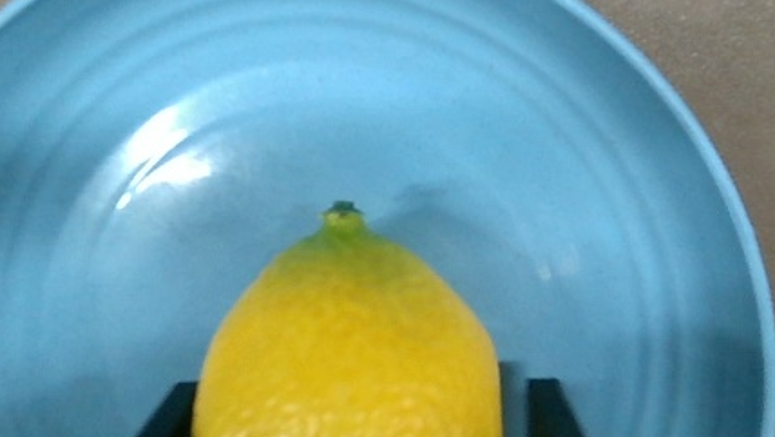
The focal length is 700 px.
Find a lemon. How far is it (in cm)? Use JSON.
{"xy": [348, 432], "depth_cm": 10.7}
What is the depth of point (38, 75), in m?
0.152
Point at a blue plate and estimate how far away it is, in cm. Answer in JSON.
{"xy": [151, 124], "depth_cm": 15.9}
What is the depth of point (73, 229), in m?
0.163
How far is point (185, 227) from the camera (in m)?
0.164
